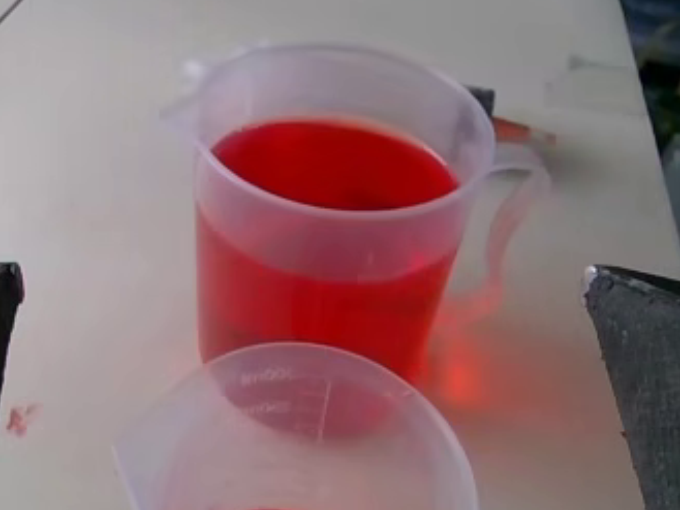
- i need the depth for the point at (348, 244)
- 21.8 centimetres.
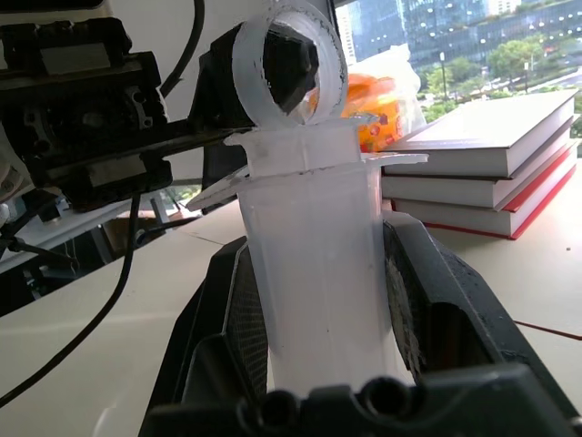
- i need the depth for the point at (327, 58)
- 9.4 centimetres.
